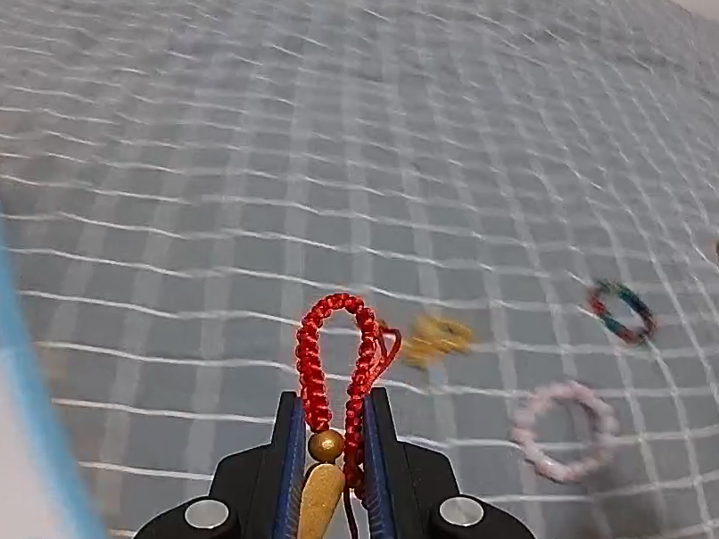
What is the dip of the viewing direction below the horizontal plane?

46°.

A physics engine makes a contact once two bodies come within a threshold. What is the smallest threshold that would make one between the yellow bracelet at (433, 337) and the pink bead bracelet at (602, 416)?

5.5 centimeters.

